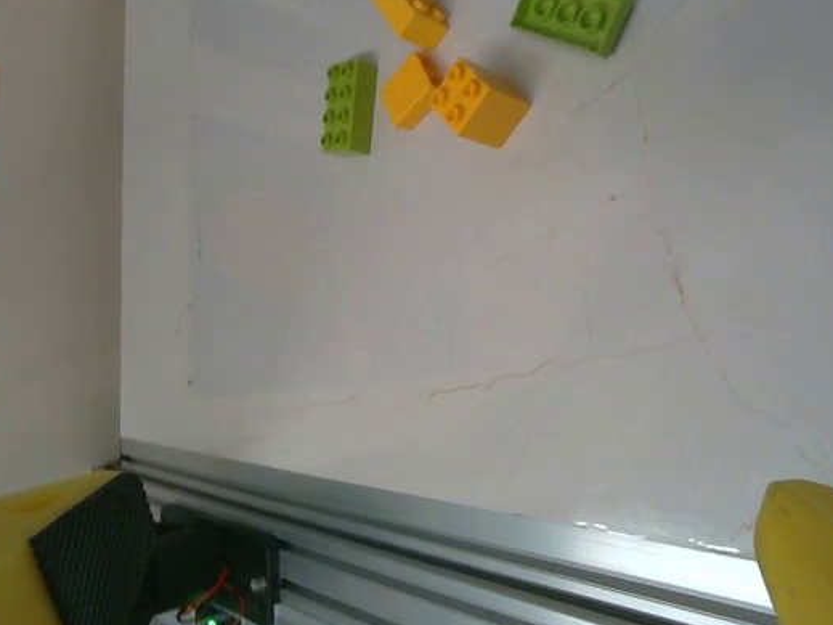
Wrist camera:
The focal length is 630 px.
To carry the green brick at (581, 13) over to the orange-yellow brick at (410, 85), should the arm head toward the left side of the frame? Yes.
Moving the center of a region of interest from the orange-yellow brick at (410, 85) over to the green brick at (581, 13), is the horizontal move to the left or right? Right.
